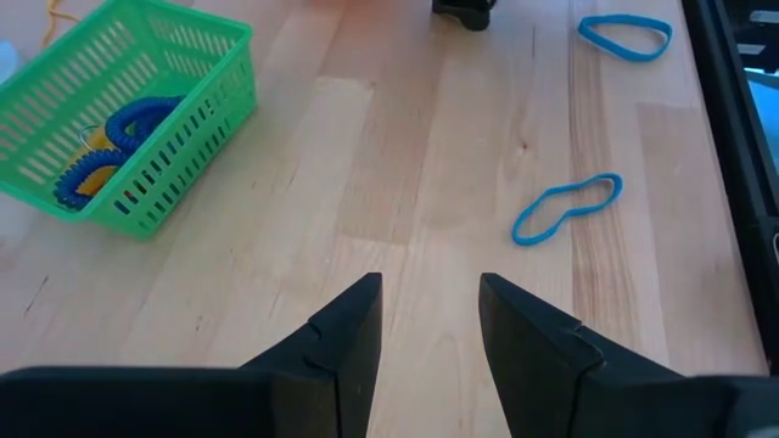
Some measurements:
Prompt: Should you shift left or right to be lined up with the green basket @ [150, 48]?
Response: Left.

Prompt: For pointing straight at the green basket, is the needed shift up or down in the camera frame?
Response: Up.

